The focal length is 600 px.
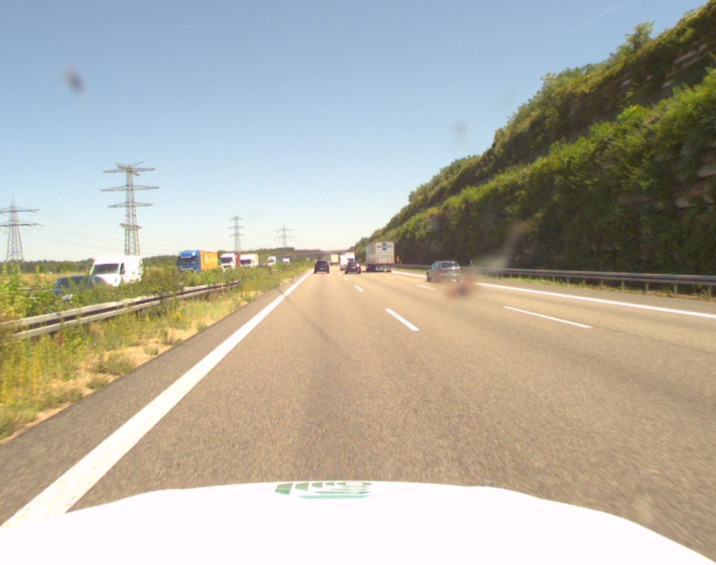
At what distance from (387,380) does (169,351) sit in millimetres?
4394

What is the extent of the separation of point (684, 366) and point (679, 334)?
12.6 feet

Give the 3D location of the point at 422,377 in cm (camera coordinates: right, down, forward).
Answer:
(78, 120, 780)

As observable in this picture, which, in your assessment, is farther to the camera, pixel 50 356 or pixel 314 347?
pixel 314 347

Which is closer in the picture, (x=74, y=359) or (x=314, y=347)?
(x=74, y=359)

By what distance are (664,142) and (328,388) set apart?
95.1ft

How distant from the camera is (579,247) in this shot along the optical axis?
38.8 m

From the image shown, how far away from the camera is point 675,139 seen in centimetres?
2942

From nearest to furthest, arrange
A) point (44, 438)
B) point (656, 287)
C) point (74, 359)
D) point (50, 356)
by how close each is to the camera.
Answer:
point (44, 438)
point (50, 356)
point (74, 359)
point (656, 287)

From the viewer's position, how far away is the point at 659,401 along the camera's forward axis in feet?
21.4

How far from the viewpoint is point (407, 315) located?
54.0 feet

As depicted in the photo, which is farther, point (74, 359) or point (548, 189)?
point (548, 189)

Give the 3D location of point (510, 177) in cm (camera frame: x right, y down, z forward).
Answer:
(1338, -936, 5446)

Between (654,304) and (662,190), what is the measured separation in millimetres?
12745

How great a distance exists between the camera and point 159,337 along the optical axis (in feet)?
39.7

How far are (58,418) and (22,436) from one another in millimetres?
563

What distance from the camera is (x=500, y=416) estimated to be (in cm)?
600

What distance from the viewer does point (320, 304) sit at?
21.6 m

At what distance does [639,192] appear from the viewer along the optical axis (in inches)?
1274

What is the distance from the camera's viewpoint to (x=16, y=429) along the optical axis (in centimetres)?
544

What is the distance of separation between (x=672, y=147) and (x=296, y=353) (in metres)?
26.2

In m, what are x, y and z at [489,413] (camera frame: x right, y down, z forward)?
(1.27, 1.27, 6.07)

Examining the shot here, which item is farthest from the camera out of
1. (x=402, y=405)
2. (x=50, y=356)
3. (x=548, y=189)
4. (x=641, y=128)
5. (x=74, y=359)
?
(x=548, y=189)
